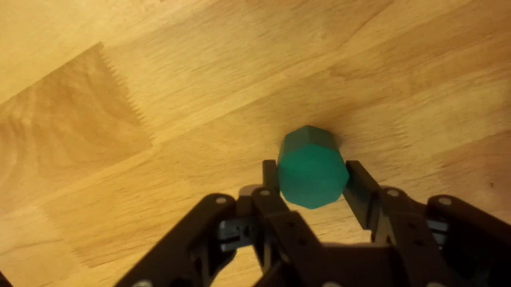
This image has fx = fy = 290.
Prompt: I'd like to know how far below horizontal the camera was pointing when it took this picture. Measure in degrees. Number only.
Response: 68

